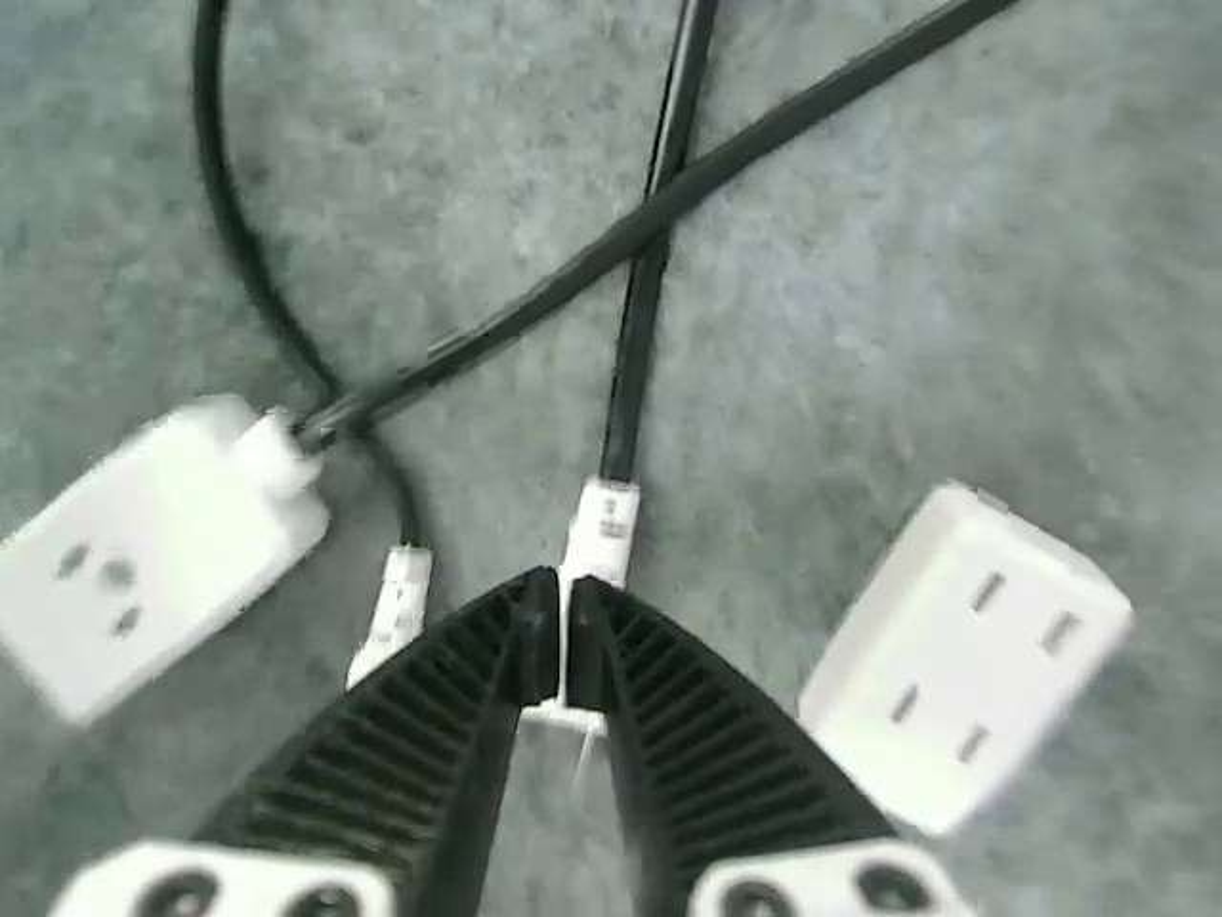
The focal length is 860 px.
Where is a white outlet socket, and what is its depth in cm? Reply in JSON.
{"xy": [153, 543], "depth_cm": 14.0}
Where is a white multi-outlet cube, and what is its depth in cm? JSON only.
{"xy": [967, 661], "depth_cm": 13.9}
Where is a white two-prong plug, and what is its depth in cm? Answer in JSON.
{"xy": [598, 524], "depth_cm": 15.7}
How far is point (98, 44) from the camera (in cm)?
15.5
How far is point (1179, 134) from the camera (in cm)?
15.4
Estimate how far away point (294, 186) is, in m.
0.16
